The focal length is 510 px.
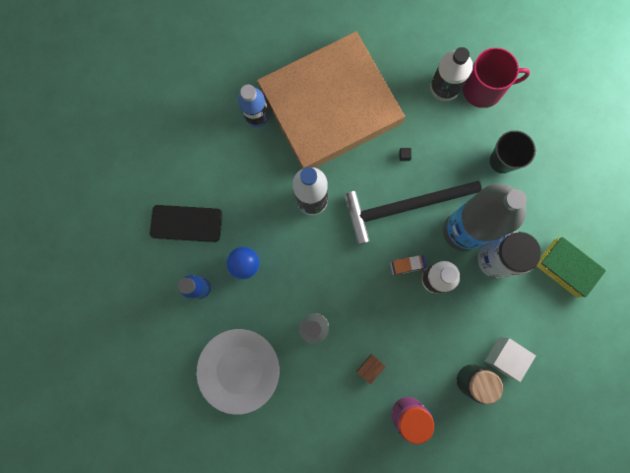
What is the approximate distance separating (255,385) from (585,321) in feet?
2.270

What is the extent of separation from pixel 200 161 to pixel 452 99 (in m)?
0.569

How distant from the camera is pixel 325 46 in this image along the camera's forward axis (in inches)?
43.37

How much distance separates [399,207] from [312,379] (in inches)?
15.67

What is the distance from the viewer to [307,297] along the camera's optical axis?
1068 mm

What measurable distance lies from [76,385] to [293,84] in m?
0.772

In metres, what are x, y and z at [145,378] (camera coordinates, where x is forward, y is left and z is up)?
(1.053, 0.348, -0.292)

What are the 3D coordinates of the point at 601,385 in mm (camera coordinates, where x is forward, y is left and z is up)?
(1025, -583, -303)

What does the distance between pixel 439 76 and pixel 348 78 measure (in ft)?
0.621

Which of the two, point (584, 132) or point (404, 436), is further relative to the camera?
point (584, 132)

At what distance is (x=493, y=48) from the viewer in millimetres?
1035

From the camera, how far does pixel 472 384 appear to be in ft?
3.057

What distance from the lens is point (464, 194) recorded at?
3.509 feet

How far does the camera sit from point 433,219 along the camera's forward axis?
108.4cm

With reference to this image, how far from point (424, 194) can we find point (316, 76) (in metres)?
0.343

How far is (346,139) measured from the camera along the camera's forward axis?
3.511 ft

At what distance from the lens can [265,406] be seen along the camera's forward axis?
1.038 meters

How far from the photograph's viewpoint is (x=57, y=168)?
1.124 meters

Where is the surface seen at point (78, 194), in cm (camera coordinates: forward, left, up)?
(111.4, 51.2, 9.1)
